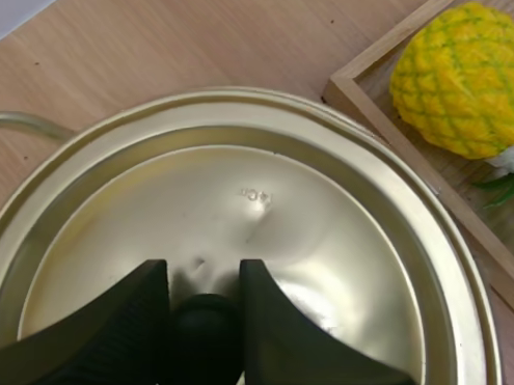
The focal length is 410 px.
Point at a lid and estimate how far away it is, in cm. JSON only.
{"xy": [211, 180], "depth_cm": 14.4}
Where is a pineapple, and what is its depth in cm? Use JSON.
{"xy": [474, 84], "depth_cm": 15.7}
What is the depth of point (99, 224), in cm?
14.4
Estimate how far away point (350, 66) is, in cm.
20.3
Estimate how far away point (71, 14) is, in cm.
24.0
